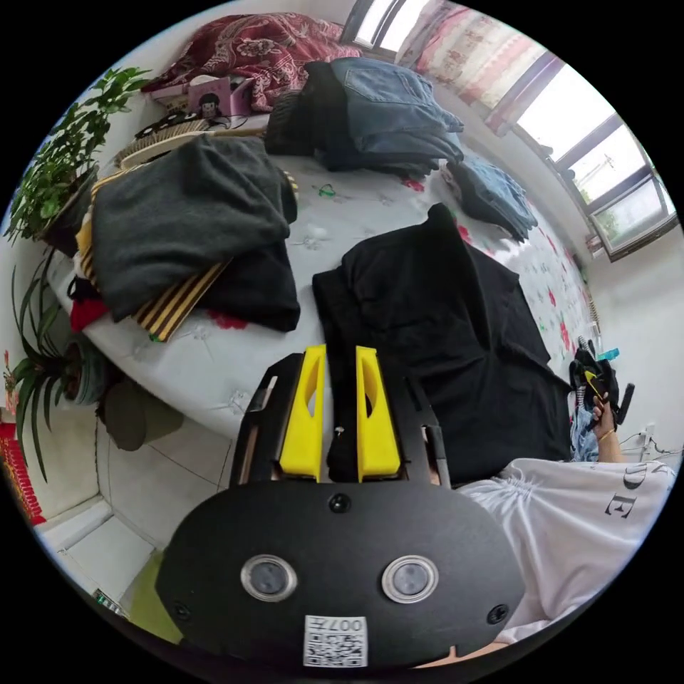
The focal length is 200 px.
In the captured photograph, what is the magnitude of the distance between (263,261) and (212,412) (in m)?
0.233

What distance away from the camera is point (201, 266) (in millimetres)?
192

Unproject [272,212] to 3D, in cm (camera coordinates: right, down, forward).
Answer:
(-9.6, -18.0, 22.2)

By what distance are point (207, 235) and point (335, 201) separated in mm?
294

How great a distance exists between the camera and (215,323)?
26.0 cm

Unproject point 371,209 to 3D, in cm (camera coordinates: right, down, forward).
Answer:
(6.1, -31.0, 38.3)

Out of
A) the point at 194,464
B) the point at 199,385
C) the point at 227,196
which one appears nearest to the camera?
the point at 227,196

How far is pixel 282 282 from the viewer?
0.270 metres

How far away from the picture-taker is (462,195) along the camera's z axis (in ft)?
1.515

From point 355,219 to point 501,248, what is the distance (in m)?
0.537

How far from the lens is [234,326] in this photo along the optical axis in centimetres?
26.7

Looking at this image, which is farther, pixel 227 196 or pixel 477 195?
pixel 477 195

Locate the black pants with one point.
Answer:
[442,320]

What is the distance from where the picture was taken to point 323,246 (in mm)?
333

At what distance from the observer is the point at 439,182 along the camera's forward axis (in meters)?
0.499

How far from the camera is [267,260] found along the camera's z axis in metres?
0.272

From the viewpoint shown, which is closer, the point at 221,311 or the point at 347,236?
the point at 221,311

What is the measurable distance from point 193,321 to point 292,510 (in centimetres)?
30.8
